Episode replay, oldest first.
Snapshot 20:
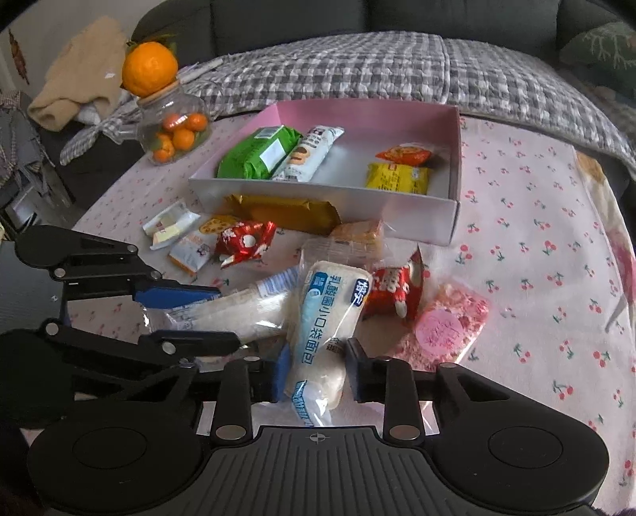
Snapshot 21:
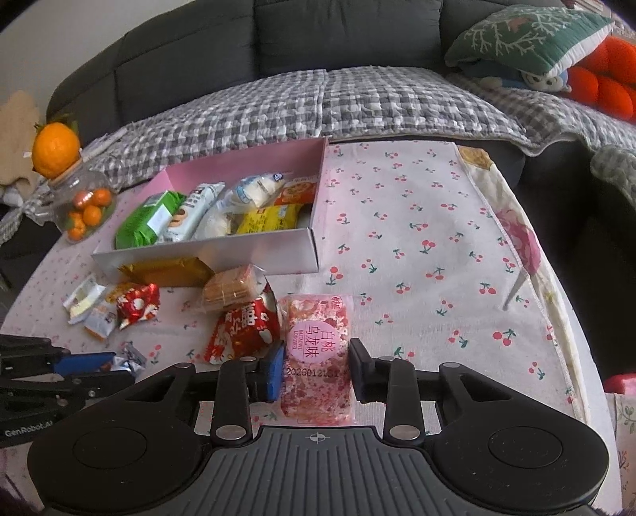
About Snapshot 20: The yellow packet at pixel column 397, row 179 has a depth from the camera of 242 millimetres.
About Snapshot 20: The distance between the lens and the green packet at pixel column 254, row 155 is 277 millimetres.
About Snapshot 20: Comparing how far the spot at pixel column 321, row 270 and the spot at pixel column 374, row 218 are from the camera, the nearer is the spot at pixel column 321, row 270.
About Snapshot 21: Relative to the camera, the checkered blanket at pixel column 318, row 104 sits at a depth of 408 millimetres.
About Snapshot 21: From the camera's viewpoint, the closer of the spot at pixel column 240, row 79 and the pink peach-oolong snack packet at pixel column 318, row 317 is the pink peach-oolong snack packet at pixel column 318, row 317.
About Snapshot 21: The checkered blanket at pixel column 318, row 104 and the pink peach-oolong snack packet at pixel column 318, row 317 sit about 391 millimetres from each other.
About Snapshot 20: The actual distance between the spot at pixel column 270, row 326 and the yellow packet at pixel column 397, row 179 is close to 164 millimetres.
